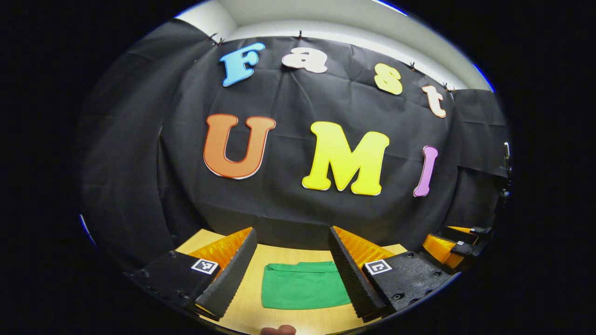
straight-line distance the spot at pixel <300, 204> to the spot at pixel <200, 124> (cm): 58.7
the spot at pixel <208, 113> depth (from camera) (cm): 54.4
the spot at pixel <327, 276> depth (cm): 40.0
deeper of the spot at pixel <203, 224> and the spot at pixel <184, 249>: spot at pixel <203, 224>
